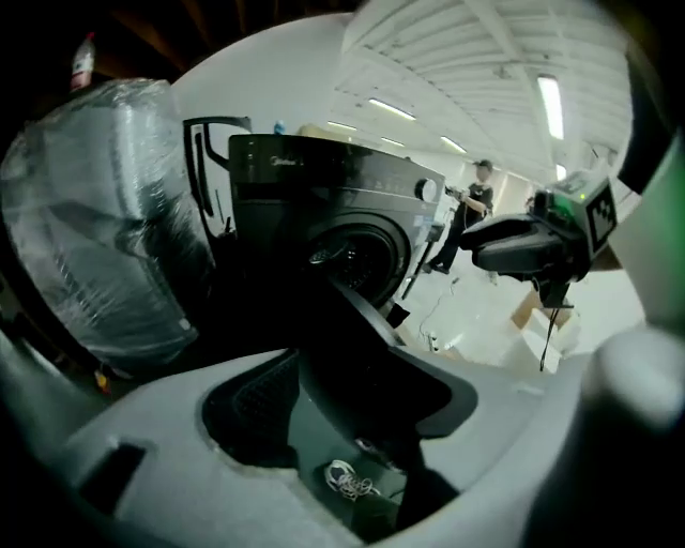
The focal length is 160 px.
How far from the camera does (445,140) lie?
11.439 ft

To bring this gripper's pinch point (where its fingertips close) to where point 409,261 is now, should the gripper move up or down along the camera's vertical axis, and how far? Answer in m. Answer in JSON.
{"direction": "up", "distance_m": 0.083}

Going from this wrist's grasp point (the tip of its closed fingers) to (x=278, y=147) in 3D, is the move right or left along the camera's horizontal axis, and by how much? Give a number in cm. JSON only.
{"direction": "left", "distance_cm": 12.4}

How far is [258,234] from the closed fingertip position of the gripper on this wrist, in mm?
317

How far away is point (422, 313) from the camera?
153.3cm

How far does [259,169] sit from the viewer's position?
258 mm

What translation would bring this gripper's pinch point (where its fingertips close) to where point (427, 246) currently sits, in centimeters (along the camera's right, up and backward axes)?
(71.6, 24.8, -115.7)

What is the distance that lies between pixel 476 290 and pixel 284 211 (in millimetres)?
2826

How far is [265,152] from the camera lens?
0.802 feet

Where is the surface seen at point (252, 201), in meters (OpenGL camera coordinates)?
(-0.180, 0.137, -0.287)

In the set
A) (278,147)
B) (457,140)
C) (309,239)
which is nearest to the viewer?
(278,147)

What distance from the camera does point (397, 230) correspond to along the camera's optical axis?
46.6 centimetres

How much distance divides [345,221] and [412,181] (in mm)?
216

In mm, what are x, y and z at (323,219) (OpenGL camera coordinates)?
(-41, 115, -361)

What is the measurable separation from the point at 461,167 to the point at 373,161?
679.2cm

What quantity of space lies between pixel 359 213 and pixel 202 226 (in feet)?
2.489

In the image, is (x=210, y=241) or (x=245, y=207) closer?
(x=245, y=207)

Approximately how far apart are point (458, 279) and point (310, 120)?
2794mm

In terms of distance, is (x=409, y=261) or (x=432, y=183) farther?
(x=409, y=261)

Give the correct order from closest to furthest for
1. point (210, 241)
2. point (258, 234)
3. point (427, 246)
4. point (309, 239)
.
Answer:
point (258, 234)
point (309, 239)
point (210, 241)
point (427, 246)

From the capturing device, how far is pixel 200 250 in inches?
22.63

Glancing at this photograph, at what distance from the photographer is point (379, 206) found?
386mm

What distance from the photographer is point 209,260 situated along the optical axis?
0.666 m

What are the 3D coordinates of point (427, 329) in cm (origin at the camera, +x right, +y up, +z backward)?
(80.7, -56.0, -137.1)

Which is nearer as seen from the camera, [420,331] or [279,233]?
[279,233]

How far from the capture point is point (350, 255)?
49.5cm

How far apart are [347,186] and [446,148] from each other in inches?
249.30
